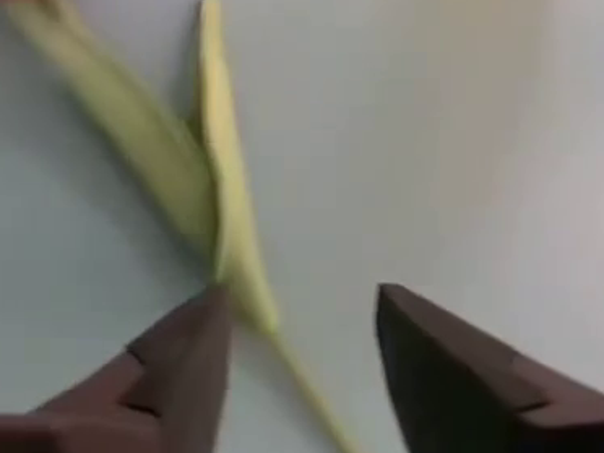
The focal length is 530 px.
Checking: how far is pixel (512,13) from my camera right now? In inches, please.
Roughly 8.0in.
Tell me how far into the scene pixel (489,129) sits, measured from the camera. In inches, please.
Roughly 8.2in.
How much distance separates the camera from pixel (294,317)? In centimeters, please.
Roughly 18.0cm.
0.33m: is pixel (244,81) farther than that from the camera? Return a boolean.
False
